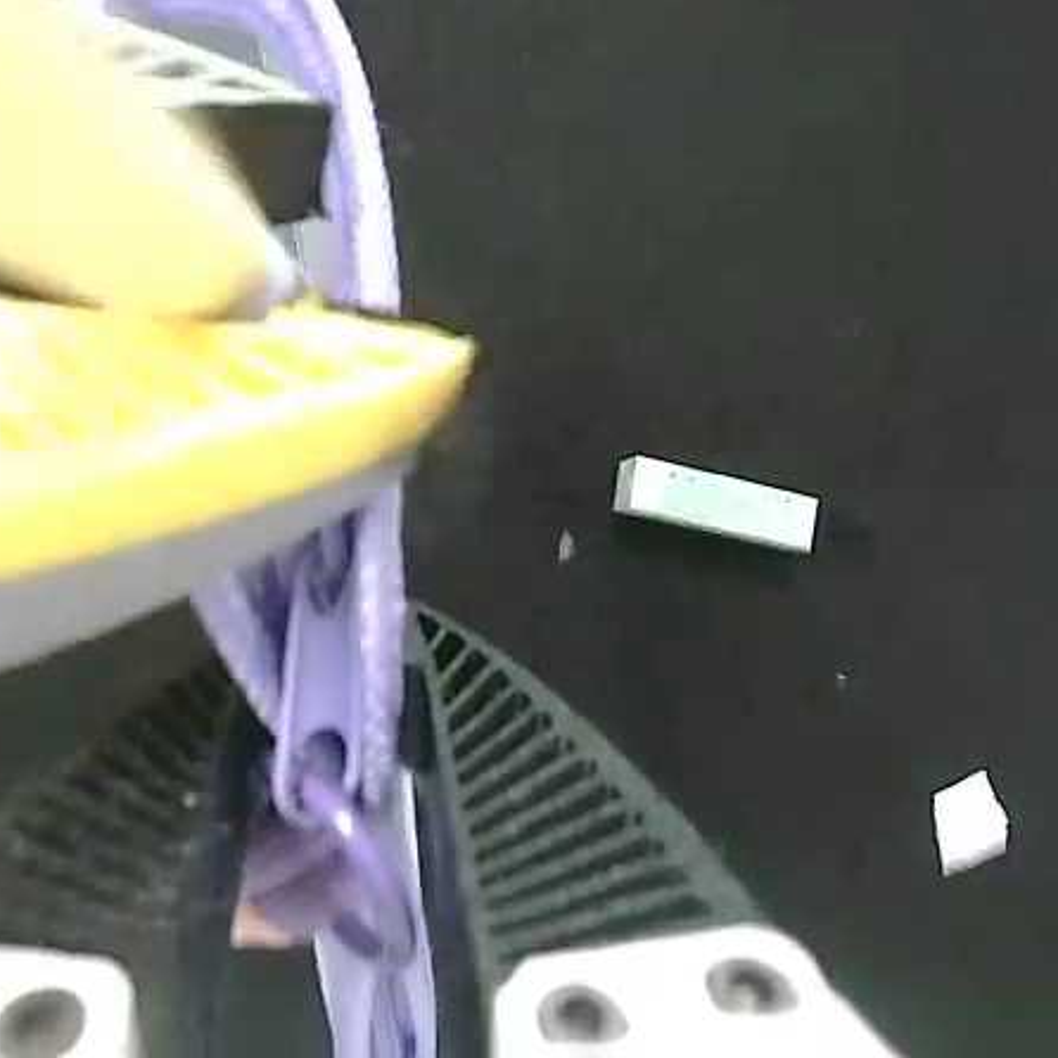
I need the image direction: is the small white scrap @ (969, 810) up or down from the white eraser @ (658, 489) in this shot? Answer in JSON. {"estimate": "down"}
Holding the camera still, in which sideways direction must the small white scrap be moved to be centred in the image? Answer in JSON. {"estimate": "left"}
Given that the small white scrap won't move, must the white eraser go left or right to reach it? Answer in JSON. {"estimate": "right"}
Fingers open to 5 cm. Is the white eraser narrow enough for them? Answer in JSON. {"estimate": true}
